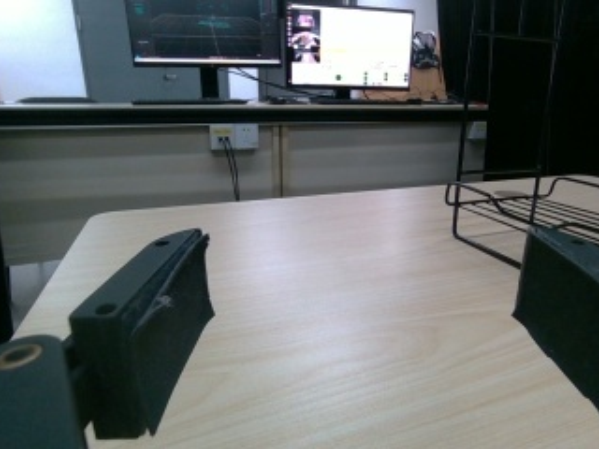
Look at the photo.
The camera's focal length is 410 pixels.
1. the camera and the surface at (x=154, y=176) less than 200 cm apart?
yes
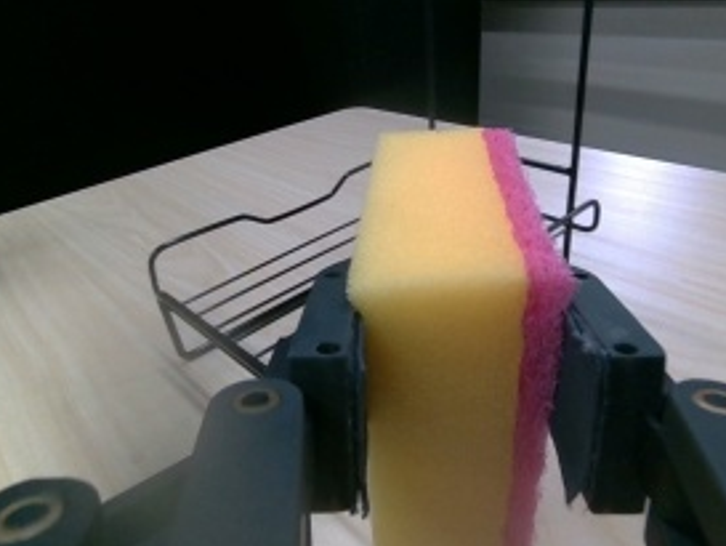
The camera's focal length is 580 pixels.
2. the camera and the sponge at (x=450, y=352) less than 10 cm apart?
yes
